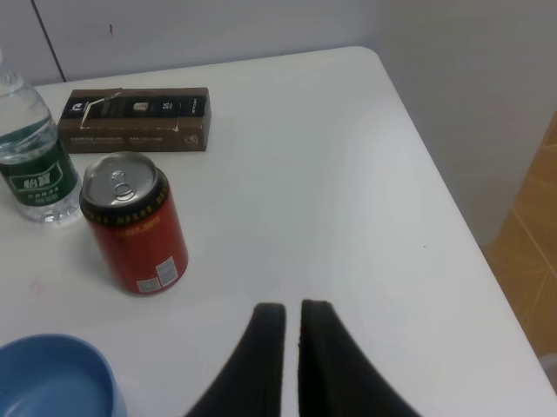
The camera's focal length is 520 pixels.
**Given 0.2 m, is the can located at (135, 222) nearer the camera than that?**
No.

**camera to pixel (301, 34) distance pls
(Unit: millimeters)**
683 mm.

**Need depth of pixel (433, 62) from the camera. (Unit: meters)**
0.768 m.

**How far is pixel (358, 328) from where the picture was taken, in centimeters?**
41.7 cm.

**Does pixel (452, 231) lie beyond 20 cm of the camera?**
Yes.

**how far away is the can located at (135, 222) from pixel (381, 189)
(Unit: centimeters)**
25.4 cm.

